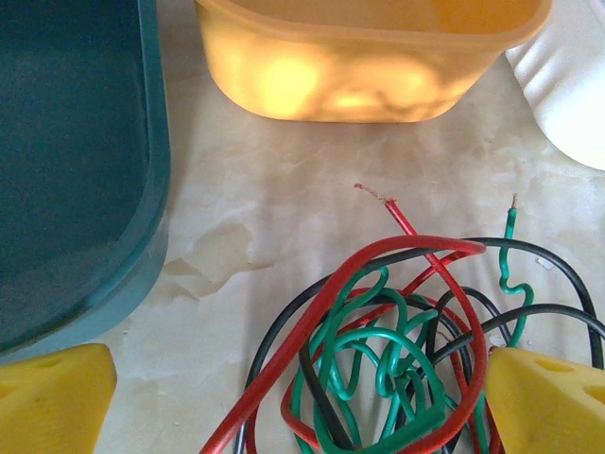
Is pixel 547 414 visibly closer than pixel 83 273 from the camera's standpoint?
Yes

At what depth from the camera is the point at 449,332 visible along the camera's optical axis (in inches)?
5.94

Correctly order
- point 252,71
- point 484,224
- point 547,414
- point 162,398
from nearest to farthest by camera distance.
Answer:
point 547,414, point 162,398, point 252,71, point 484,224

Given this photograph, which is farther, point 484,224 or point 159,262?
point 484,224

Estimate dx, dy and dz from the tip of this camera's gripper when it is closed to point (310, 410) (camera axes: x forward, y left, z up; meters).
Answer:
(0.047, -0.005, -0.035)

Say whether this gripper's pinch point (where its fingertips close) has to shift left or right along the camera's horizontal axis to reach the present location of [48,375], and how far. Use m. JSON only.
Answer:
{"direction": "left", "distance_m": 0.050}

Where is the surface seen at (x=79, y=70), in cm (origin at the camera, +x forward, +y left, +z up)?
(18.6, 10.9, 8.1)

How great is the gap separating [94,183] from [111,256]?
90mm

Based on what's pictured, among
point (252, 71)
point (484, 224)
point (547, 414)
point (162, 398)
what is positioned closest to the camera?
point (547, 414)

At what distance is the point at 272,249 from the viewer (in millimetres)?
166

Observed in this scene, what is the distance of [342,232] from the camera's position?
6.85 inches

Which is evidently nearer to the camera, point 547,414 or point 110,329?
point 547,414

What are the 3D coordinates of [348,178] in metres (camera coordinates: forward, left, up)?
(0.186, -0.026, 0.026)

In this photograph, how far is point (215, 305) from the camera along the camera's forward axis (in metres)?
0.152

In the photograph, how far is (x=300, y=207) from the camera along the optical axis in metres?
0.176

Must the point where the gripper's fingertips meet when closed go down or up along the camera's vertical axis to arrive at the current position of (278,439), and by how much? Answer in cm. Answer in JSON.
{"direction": "down", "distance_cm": 4.3}

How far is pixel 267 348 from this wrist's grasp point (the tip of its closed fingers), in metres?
0.052

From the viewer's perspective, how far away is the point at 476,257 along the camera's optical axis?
0.583 feet

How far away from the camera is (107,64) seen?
0.189m

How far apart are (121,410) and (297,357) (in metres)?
0.067

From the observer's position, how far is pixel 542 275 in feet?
0.587

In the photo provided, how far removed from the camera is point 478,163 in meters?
0.202

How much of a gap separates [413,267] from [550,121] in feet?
0.393

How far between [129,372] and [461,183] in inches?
6.99

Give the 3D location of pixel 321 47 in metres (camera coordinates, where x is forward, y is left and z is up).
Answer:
(0.139, -0.010, 0.068)

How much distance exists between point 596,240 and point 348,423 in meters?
0.162

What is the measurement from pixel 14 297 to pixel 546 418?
0.568 feet
